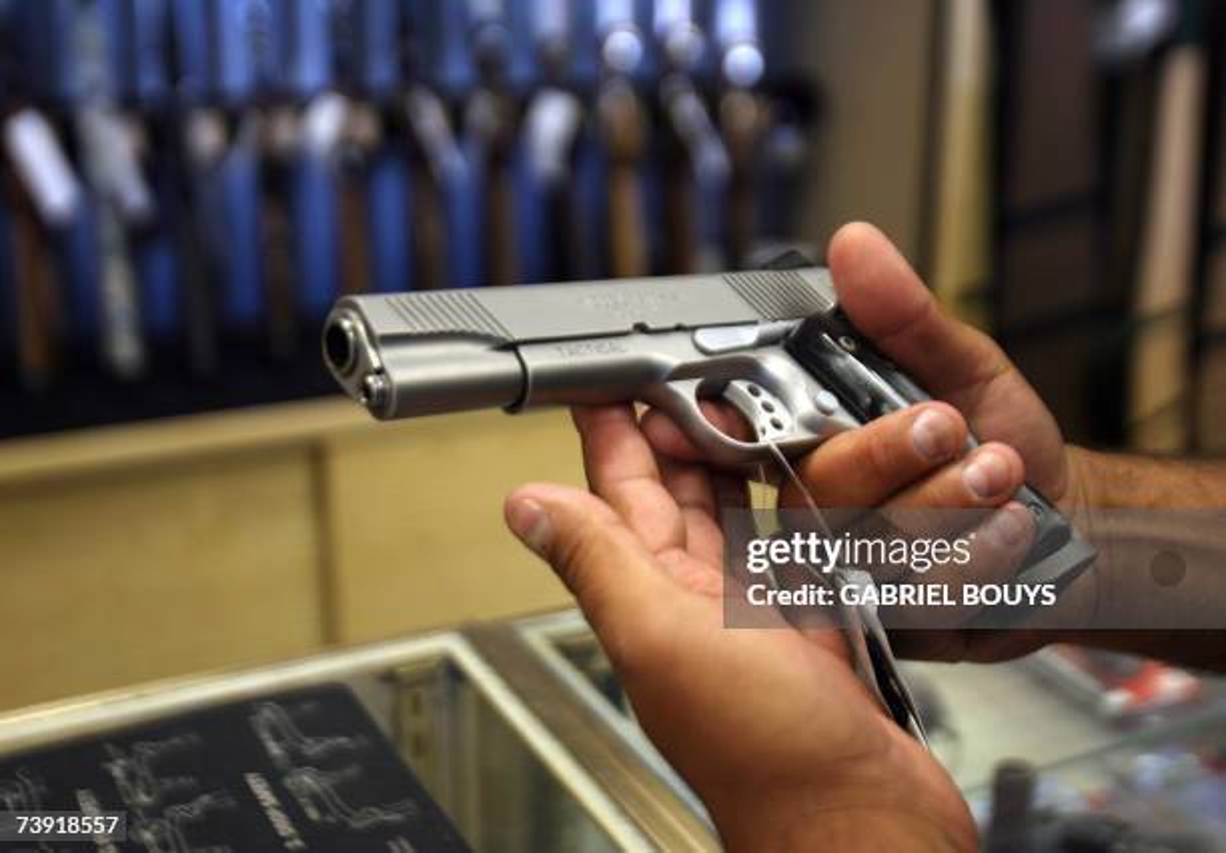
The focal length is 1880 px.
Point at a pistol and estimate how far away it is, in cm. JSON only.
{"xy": [648, 365], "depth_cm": 53.8}
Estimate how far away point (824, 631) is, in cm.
51.7
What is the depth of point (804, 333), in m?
0.555
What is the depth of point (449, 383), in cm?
49.9
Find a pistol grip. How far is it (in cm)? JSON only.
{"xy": [896, 393], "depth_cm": 54.7}
